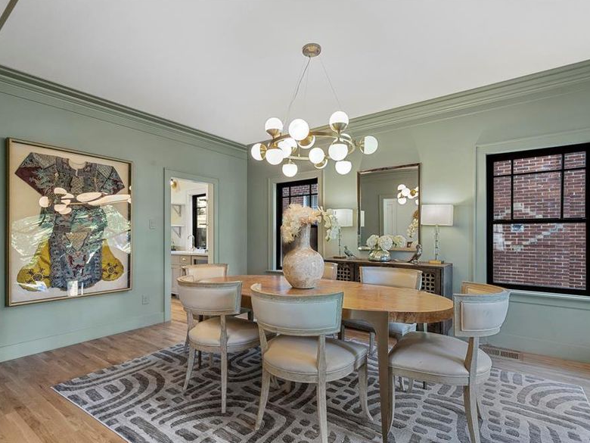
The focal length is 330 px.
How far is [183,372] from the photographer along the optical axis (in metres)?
2.81

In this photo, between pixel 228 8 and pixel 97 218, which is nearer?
pixel 228 8

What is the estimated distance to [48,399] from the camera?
2.34 meters

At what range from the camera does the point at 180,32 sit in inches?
96.9

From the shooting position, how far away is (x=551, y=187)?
3.41m

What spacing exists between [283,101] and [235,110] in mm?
675

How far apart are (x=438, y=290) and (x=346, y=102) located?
2379 mm

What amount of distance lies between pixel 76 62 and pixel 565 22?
3955mm

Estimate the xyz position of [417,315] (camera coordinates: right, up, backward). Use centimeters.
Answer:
(72, -56, -195)

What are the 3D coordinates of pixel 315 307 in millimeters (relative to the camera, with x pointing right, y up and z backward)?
(109, -475, -1805)

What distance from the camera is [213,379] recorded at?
271cm

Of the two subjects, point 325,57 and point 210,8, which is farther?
point 325,57

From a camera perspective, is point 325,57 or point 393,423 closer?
point 393,423

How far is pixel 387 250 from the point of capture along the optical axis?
13.7ft

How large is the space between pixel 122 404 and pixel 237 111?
331 cm

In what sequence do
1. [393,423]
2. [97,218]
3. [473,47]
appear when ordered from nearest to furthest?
[393,423]
[473,47]
[97,218]

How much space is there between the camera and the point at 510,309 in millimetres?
3561

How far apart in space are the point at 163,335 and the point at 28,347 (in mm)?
1305

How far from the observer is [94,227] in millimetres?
3679

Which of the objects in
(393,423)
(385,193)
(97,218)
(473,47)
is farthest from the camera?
(385,193)

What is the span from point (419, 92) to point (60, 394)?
4.36 meters

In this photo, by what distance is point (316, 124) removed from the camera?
471 cm

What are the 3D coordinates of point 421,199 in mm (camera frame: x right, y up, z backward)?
(1572, 272, -4102)
